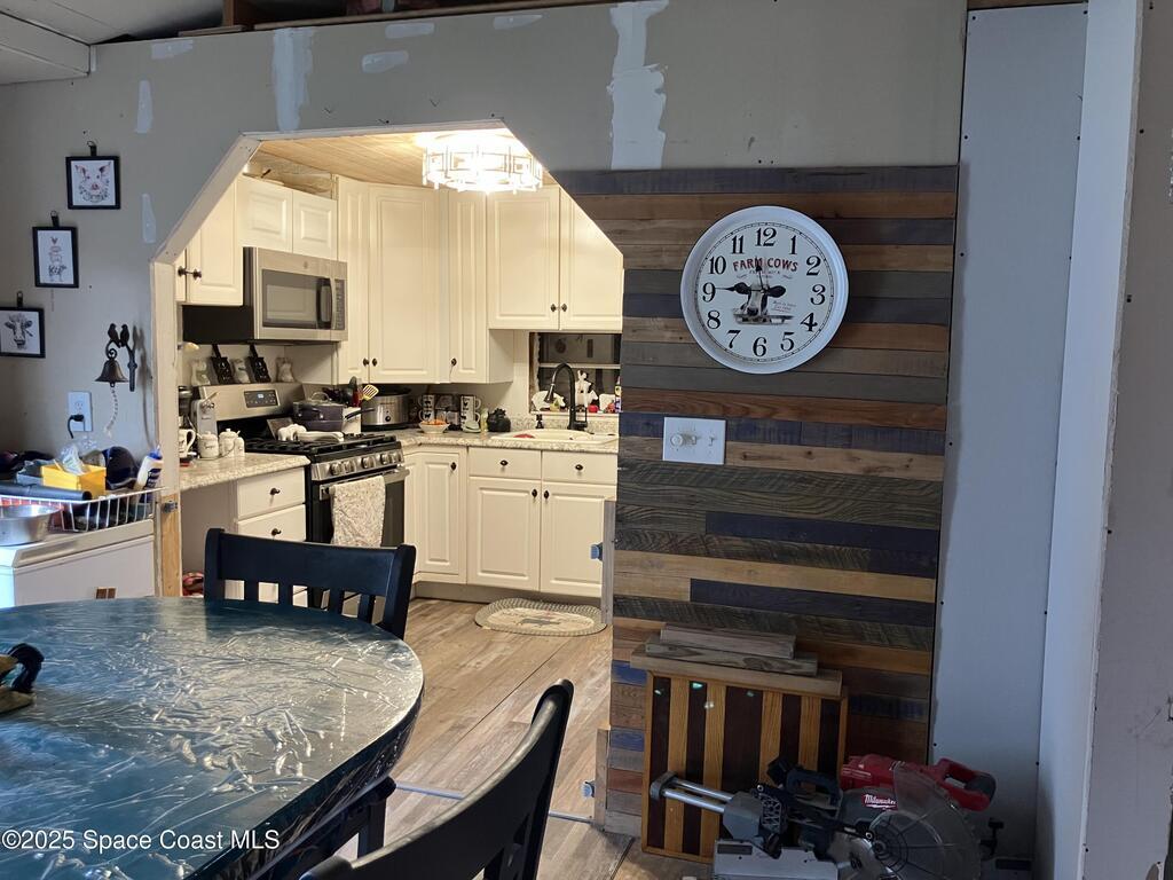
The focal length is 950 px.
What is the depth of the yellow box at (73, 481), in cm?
313.7
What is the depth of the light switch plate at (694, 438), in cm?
257.0
